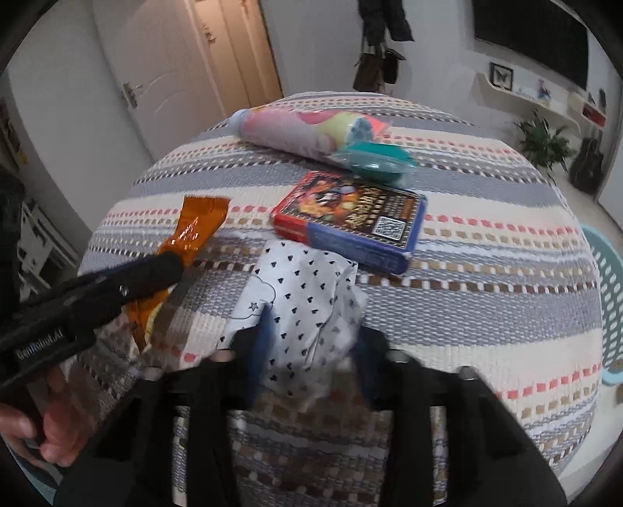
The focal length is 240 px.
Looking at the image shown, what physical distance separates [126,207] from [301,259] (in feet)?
0.97

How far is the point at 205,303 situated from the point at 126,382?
94 millimetres

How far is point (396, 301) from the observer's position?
131 mm

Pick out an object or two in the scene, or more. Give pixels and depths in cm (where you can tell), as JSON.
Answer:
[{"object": "pale blue perforated basket", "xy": [611, 296]}, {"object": "flat rectangular card box", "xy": [351, 222], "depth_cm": 14.2}]

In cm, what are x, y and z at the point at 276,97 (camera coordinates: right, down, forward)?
(-46.7, -212.5, 275.8)

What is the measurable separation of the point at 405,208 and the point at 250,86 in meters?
3.42

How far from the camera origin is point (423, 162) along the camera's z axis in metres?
0.20

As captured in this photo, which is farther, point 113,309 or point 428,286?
point 428,286

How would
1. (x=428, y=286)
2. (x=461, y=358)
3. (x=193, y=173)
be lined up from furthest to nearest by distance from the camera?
1. (x=193, y=173)
2. (x=428, y=286)
3. (x=461, y=358)

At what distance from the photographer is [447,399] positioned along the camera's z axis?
0.184 ft

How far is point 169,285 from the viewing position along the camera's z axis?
10.8cm

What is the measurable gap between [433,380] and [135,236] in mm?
280

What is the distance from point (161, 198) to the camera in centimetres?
24.3

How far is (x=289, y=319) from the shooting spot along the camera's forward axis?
10.0 centimetres

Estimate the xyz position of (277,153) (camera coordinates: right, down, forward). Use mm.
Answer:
(-37, -110, 247)

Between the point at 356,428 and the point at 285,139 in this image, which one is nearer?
the point at 356,428

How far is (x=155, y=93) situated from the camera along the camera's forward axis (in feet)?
3.63

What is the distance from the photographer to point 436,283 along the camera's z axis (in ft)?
0.43
